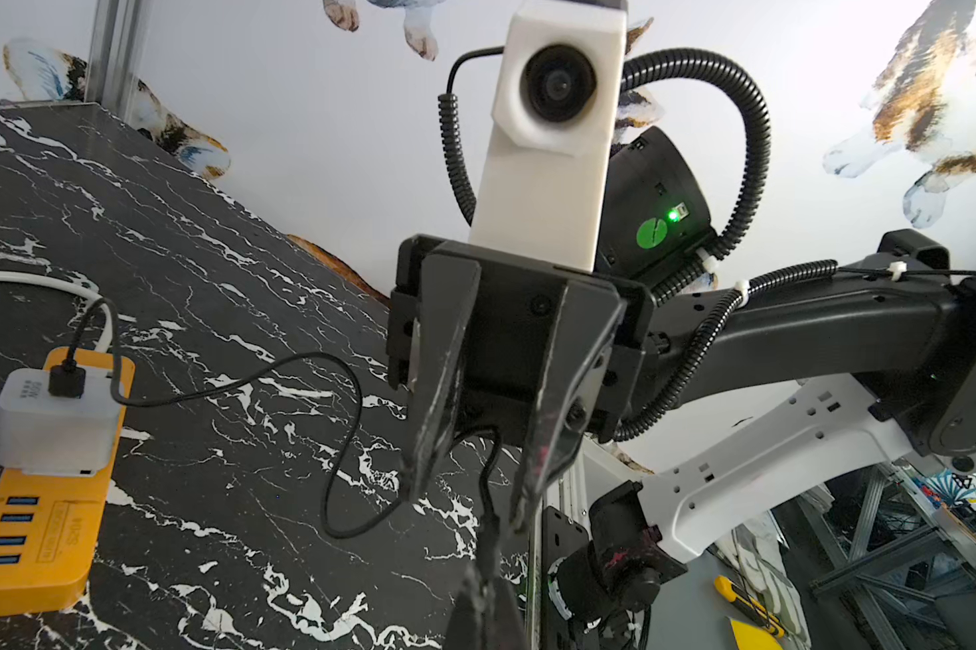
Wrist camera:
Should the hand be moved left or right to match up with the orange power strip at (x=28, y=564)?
Left.

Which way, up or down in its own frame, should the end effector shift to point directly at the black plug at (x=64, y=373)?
Down.

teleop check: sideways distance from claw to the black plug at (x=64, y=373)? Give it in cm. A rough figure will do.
Left 23 cm.

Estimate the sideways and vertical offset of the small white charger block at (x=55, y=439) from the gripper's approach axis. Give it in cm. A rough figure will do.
Left 24 cm, down 7 cm.

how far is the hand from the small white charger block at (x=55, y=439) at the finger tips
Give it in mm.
292 mm.

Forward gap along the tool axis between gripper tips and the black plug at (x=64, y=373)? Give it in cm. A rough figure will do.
15 cm.

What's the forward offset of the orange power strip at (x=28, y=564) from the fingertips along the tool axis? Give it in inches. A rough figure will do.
4 in.

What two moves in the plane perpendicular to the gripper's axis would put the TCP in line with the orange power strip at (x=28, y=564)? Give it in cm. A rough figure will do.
Left 24 cm, down 11 cm.

